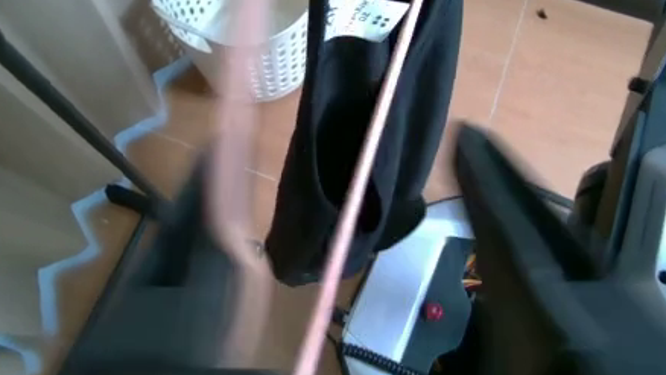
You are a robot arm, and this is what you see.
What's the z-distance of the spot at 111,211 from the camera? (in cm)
about 119.2cm
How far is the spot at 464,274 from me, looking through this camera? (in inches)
about 35.6in
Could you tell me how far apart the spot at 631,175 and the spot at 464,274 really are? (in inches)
about 23.6in
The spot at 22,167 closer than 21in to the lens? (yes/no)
no
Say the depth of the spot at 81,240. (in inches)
about 44.2in
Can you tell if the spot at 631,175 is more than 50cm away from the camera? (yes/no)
no
